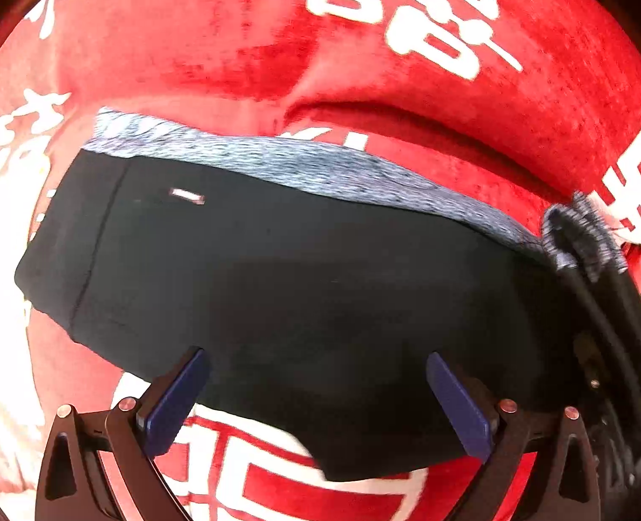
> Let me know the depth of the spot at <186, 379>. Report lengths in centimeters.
8.6 centimetres.
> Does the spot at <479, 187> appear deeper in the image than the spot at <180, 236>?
Yes
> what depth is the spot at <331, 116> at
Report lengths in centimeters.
20.7 centimetres or so.
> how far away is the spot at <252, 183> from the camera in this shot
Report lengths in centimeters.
It's 18.6 centimetres away.
